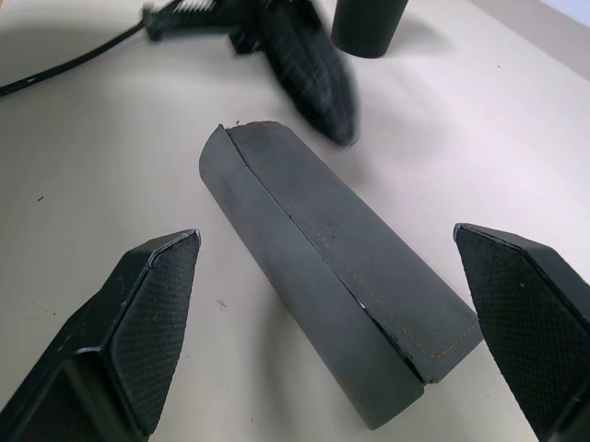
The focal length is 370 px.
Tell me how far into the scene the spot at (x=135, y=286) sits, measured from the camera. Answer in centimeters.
It's roughly 6.6 cm from the lens.
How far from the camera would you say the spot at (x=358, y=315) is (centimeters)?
Close to 14.4 cm.
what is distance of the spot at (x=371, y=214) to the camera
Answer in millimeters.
Maybe 184 mm.
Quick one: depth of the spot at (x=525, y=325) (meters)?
About 0.072 m.
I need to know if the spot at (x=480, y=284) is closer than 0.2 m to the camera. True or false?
true
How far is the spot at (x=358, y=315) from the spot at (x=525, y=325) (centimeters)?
The distance is about 7.6 cm.
